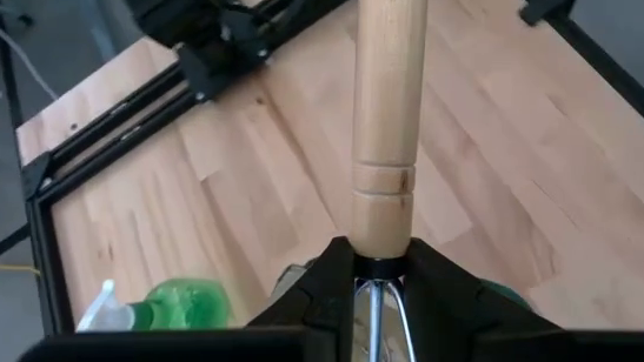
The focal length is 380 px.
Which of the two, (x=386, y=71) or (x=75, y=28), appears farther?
(x=75, y=28)

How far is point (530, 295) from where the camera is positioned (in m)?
0.355

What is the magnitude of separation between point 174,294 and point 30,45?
2.501 metres

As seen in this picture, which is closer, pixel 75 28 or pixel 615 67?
pixel 615 67

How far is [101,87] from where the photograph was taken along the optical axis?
0.650 meters

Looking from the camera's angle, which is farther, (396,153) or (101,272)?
(101,272)

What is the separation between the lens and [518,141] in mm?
402

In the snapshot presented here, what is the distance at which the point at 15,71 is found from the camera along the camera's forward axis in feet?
7.284

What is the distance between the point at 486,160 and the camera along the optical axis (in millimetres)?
407

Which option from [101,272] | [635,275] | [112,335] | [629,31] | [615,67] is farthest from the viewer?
[101,272]

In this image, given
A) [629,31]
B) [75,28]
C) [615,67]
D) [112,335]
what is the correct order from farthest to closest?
1. [75,28]
2. [629,31]
3. [615,67]
4. [112,335]

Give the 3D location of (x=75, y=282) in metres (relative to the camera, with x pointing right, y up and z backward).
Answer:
(-0.348, -0.145, -0.552)

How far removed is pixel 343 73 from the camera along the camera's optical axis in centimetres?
50.4

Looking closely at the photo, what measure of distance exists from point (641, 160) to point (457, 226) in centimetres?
18.9

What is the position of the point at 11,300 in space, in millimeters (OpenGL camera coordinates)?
(-1384, -535, -1755)

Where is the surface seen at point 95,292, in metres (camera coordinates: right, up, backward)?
(-0.311, -0.154, -0.536)

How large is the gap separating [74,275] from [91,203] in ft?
0.346

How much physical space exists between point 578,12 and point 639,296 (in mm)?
343

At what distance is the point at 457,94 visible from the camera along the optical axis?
17.40 inches

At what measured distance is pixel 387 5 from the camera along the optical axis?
0.090 metres

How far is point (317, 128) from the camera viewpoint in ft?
1.614

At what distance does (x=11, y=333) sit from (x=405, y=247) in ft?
7.217

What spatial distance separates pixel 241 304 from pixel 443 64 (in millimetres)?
379
